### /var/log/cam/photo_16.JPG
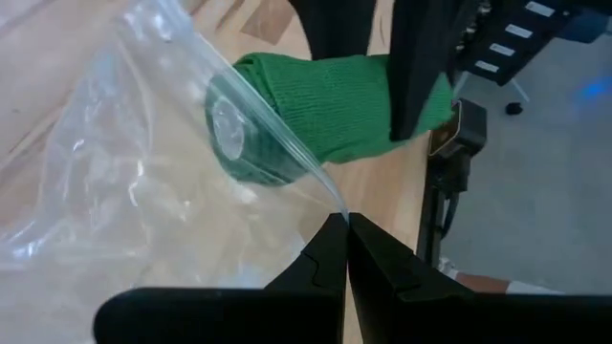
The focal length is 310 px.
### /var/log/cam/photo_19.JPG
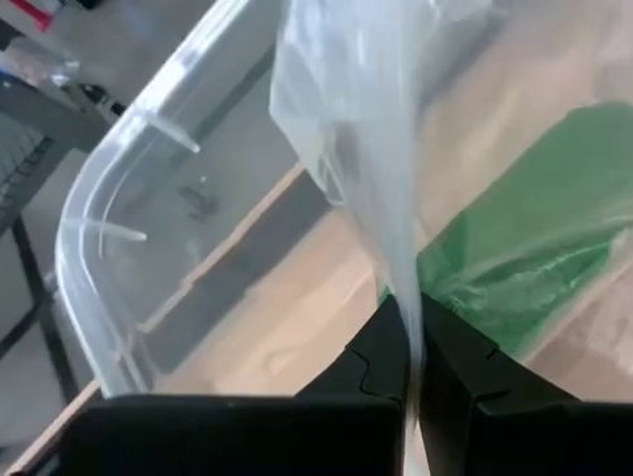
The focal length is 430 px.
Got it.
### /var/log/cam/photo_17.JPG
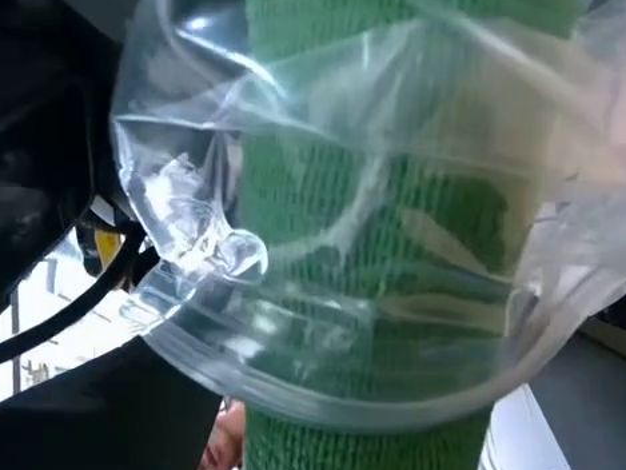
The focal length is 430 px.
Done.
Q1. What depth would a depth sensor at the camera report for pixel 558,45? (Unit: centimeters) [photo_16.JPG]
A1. Estimated at 185.5 cm.

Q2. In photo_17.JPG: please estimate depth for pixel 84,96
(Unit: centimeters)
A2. Looks like 9.4 cm.

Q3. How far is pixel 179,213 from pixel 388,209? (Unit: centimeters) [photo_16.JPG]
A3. Best guess: 16.5 cm.

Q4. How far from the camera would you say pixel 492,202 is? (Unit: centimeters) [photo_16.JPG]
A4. It's roughly 119.3 cm from the lens.

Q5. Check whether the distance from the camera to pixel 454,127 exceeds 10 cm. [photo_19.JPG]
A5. yes

